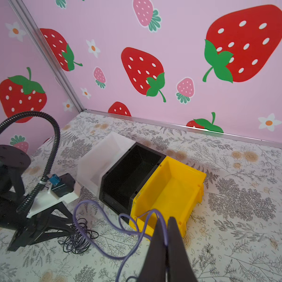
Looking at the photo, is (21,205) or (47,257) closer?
(21,205)

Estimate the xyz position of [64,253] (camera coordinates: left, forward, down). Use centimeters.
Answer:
(18.2, 43.2, 26.0)

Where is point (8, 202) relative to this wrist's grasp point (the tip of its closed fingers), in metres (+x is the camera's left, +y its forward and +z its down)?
(0.241, 0.225, 0.050)

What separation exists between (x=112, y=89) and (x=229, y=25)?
0.522m

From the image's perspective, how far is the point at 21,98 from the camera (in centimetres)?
77.5

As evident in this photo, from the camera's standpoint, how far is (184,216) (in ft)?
1.040

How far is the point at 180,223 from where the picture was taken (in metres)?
0.315

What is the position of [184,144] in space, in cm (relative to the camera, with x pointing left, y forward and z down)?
(-15.9, 55.4, 1.0)

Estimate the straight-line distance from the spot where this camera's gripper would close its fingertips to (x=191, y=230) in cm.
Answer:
32.5

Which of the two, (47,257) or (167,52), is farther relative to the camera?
(167,52)

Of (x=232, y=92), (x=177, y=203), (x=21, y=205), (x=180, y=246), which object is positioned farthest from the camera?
(x=232, y=92)

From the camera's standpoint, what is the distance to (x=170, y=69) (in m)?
0.521

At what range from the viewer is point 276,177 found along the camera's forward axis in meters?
0.373

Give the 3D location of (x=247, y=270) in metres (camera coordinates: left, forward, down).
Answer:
(-0.210, 0.283, 0.237)

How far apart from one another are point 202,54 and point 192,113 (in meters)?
0.205

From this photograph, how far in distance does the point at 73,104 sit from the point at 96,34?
0.452 metres

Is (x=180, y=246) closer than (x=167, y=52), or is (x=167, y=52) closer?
(x=180, y=246)

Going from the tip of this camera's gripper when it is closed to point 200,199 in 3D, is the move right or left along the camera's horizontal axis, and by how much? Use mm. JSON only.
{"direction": "right", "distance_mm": 137}

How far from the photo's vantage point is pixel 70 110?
3.139ft

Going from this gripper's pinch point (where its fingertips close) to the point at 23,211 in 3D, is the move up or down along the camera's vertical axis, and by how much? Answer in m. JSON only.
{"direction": "down", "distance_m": 0.067}

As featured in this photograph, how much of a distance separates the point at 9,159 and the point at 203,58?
0.491 meters

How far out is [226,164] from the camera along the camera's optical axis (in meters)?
0.447

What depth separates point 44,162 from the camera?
71.9 centimetres

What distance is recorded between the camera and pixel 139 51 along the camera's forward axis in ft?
1.793

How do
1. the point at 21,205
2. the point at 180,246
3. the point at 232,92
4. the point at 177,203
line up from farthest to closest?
the point at 232,92, the point at 177,203, the point at 21,205, the point at 180,246

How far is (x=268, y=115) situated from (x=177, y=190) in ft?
1.144

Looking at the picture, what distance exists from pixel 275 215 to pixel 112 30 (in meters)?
0.692
